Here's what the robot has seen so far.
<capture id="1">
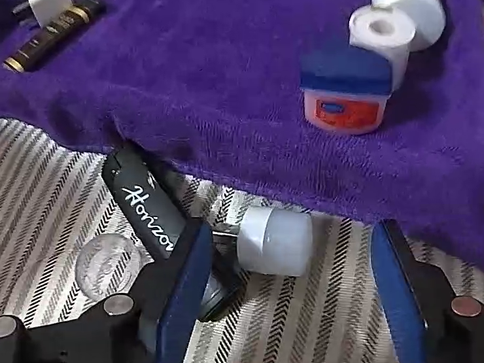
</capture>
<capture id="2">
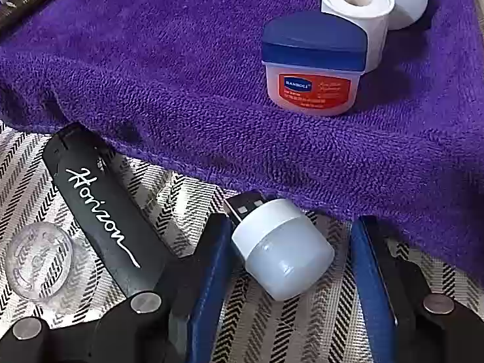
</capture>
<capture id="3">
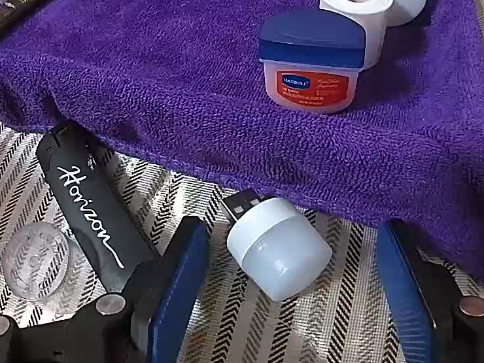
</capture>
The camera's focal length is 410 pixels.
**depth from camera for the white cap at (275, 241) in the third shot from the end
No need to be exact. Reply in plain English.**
Around 123 millimeters.

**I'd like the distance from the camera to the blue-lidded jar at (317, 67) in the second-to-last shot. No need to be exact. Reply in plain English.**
Around 132 millimeters.

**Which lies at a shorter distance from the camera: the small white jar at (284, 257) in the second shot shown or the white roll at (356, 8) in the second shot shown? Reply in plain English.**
The closer one is the small white jar.

